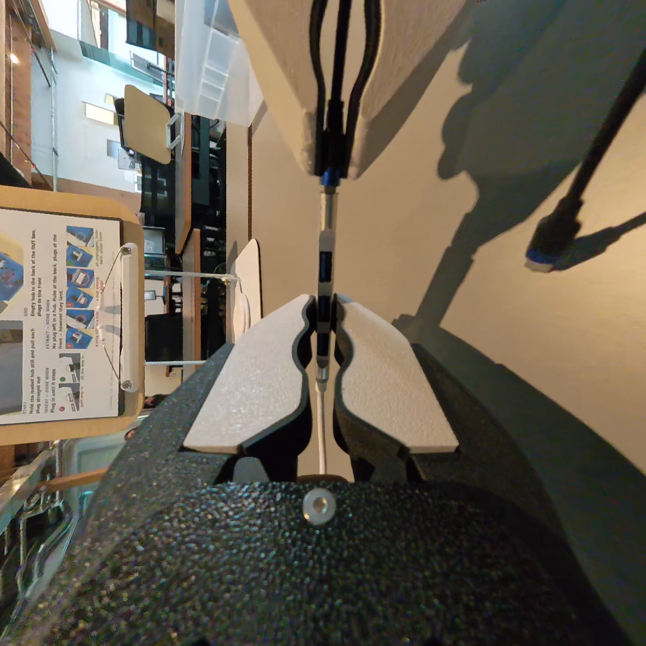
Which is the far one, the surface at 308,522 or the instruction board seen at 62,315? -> instruction board seen at 62,315
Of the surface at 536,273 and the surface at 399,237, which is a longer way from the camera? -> surface at 399,237
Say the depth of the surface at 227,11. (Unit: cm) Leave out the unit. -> 25.9
